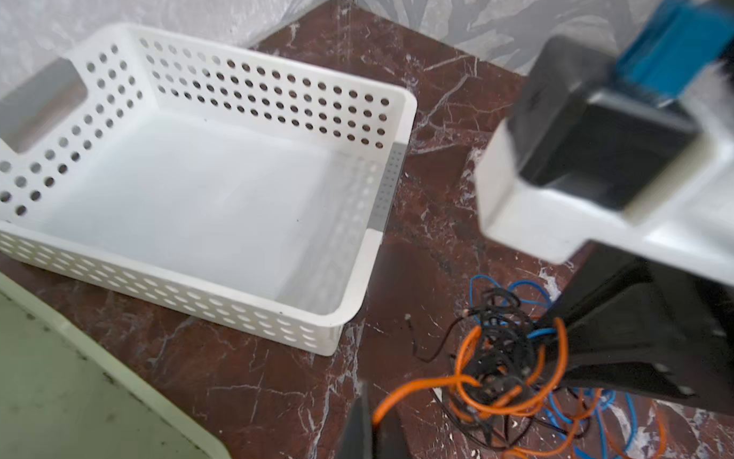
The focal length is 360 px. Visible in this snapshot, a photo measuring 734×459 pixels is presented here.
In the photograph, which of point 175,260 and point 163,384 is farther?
point 175,260

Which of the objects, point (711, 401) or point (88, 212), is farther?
point (88, 212)

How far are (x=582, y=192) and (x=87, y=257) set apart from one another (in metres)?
0.250

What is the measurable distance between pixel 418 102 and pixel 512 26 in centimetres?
22.2

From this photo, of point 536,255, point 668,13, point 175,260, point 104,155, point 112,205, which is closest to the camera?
point 668,13

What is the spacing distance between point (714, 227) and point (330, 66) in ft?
1.453

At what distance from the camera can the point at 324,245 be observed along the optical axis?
314 mm

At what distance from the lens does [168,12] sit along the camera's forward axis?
40.9 centimetres

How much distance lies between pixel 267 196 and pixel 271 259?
0.209 feet

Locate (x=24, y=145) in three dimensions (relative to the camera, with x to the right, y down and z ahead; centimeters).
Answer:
(-26.6, -6.2, 28.4)

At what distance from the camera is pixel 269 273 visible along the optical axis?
0.296 meters

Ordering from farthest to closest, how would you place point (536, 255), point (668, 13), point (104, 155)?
point (104, 155) → point (536, 255) → point (668, 13)

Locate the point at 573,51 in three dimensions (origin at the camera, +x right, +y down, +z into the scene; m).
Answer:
(0.050, -0.040, 0.084)

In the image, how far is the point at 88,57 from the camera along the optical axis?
314mm

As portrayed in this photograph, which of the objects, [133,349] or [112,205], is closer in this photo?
[133,349]

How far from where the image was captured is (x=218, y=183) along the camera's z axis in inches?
13.49

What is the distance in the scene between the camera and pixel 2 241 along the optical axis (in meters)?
0.240

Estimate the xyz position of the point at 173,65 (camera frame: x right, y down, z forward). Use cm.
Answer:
(-19.0, -15.1, 35.2)

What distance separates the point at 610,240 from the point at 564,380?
0.102 m

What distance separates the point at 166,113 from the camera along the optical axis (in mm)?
387

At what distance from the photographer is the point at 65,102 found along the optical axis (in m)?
0.306

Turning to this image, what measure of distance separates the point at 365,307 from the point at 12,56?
1.222 feet

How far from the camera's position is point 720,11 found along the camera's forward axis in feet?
0.223
